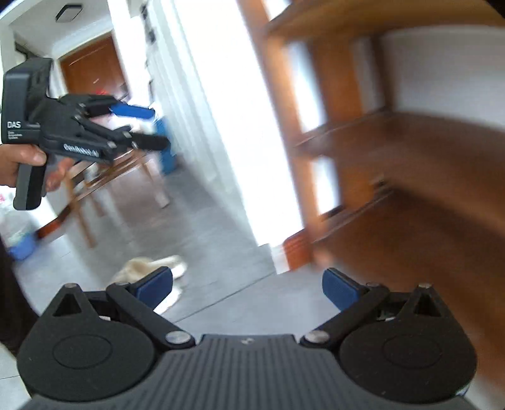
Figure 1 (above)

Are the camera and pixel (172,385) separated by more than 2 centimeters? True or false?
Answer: true
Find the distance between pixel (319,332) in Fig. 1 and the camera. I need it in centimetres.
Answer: roughly 6.1 centimeters
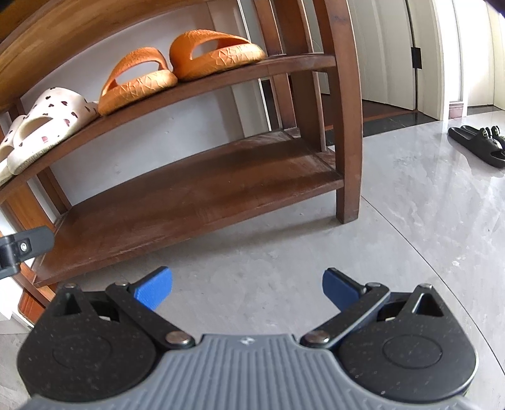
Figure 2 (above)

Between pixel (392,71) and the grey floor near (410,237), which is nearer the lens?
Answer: the grey floor near (410,237)
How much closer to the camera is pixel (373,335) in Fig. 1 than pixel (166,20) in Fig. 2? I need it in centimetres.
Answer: 27.3 centimeters
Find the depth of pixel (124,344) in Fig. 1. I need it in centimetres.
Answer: roughly 4.9 centimeters
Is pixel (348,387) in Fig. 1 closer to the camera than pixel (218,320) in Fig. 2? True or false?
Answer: true
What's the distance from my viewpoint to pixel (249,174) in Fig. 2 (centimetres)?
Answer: roughly 42.8 centimeters
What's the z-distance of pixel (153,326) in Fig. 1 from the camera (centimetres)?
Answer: roughly 6.2 centimeters
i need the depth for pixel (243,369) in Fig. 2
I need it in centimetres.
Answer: roughly 4.6 centimeters
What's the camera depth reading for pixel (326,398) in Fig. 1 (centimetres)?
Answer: roughly 3.7 centimeters
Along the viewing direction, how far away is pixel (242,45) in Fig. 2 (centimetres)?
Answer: roughly 22.4 centimeters
